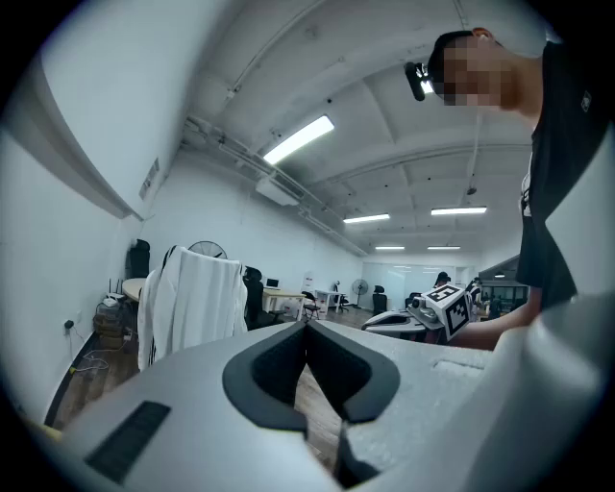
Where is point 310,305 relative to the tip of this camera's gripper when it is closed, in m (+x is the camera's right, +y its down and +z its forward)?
(0.094, 1.440, 3.496)

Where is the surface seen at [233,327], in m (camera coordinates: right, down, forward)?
(-0.337, 0.369, 0.582)

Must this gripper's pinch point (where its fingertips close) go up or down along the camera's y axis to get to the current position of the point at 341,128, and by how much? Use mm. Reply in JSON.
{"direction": "up", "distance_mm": 2020}

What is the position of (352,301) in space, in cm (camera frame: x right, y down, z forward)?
(202.3, 241.3, 612.9)

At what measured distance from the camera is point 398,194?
351.6 centimetres

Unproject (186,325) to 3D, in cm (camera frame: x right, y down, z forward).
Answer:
(-42.9, 27.9, 39.4)

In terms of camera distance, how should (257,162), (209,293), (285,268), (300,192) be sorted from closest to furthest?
(209,293), (257,162), (300,192), (285,268)

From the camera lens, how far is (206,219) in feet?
8.212

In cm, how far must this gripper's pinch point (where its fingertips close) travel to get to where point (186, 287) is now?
55.6

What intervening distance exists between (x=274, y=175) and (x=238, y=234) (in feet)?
4.866

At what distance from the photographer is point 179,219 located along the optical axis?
6.968ft

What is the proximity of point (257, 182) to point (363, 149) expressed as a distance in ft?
8.005

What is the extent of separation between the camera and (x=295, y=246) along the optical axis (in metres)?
4.251

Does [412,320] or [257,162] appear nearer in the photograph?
[412,320]

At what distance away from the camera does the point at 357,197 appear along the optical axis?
4.107m

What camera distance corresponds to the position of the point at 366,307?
19.432 feet

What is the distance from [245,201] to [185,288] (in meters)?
3.108

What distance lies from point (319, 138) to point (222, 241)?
2.744 m

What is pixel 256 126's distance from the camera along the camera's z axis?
1923 mm

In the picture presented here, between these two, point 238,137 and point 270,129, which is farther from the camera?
point 238,137

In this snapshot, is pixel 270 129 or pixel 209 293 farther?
pixel 270 129

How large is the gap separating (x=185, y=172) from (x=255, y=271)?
2432 millimetres

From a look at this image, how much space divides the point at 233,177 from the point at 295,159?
4.717ft

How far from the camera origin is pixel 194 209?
232.9 cm

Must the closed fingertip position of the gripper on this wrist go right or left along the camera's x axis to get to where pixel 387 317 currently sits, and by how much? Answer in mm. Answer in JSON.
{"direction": "right", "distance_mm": 147}

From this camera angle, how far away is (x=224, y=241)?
2.793m

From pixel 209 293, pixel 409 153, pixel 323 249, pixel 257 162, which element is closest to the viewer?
pixel 209 293
